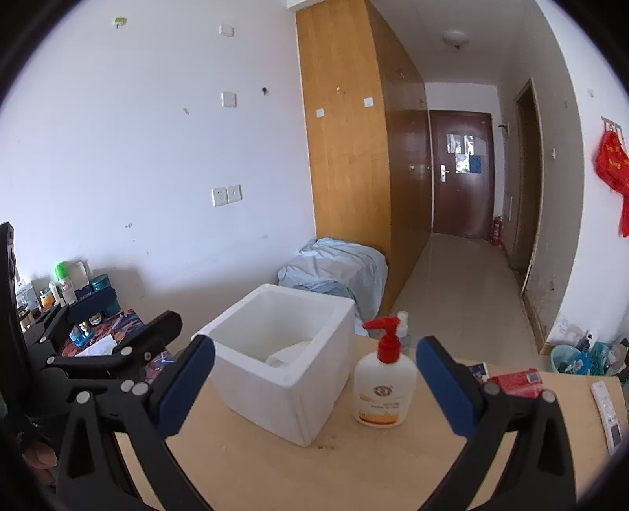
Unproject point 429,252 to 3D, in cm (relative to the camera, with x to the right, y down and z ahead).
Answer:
(146.7, -20.3, 286.3)

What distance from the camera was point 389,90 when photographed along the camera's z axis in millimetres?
1253

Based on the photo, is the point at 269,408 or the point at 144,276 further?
the point at 144,276

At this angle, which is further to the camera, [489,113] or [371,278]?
[489,113]

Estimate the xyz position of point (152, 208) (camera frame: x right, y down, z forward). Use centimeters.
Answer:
(-66.5, -24.5, 80.2)

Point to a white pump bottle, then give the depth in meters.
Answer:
(383, 389), 0.253 meters

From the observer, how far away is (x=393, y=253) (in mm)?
1638

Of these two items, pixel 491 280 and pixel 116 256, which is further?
pixel 491 280

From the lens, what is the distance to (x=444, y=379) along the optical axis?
7.9 centimetres

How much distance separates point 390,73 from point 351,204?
1.088 metres

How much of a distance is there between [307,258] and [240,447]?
1.354 meters

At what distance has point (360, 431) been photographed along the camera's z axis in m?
0.294

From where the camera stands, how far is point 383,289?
1.565 m

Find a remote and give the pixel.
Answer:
[607, 411]

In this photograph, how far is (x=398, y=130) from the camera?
1.461 m

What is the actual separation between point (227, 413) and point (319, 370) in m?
0.214

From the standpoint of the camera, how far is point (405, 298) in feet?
6.438

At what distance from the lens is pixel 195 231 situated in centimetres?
100.2

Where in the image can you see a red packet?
(519, 383)

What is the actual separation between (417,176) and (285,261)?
1618 millimetres
